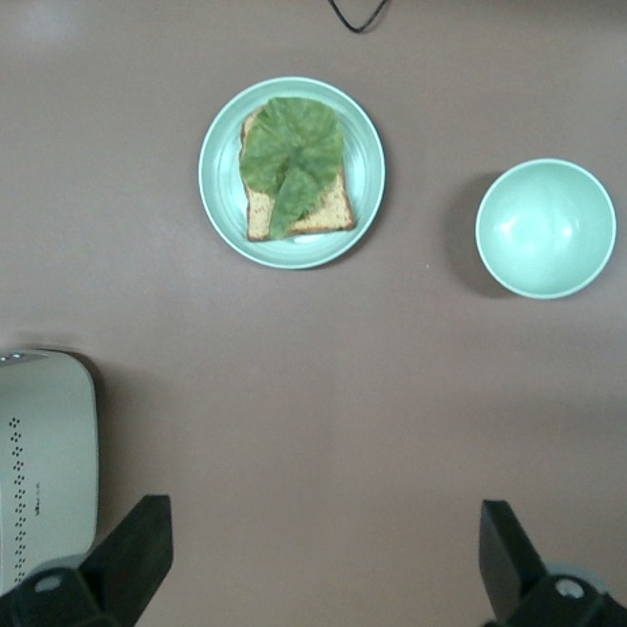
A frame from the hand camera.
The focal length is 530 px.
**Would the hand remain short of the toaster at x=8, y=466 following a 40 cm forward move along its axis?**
no

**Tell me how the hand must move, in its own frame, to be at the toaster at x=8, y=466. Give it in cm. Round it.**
30 cm left, 8 cm down and 29 cm forward

